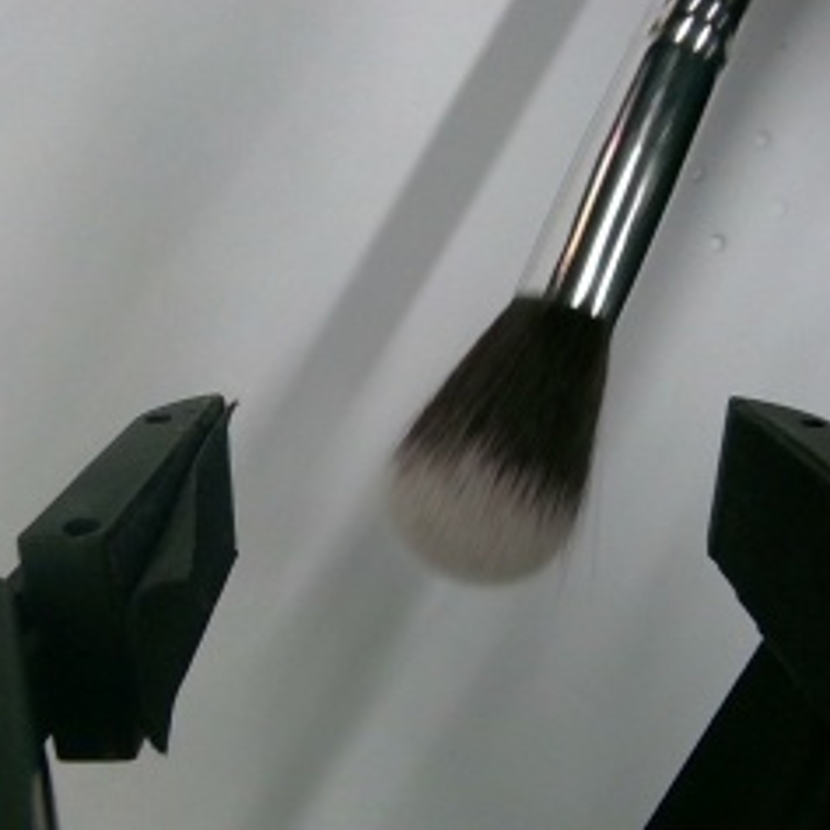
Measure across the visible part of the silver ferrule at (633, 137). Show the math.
Physical size ≈ 1.9 cm
Opposite edges: (599, 122), (683, 159)
Size in pixels = √((683 - 599)² + (159 - 122)²) = 92 px
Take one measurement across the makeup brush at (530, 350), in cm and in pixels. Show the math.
Physical size ≈ 11.6 cm
Opposite edges: (456, 573), (635, 38)
Size in pixels = √((635 - 456)² + (573 - 38)²) = 564 px
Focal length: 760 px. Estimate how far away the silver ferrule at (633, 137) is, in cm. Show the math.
Distance = focal length · physical size / size in pixels = 760 · 1.9 / 92 = 15.7 cm
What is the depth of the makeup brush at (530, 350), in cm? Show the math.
Distance = focal length · physical size / size in pixels = 760 · 11.6 / 564 = 15.6 cm
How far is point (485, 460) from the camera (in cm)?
16.2
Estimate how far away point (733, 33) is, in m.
0.15
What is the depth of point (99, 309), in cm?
15.3
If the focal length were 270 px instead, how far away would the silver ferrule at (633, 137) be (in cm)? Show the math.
Distance = focal length · physical size / size in pixels = 270 · 1.9 / 92 = 5.6 cm
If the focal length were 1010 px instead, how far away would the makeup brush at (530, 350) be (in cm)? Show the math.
Distance = focal length · physical size / size in pixels = 1010 · 11.6 / 564 = 20.8 cm
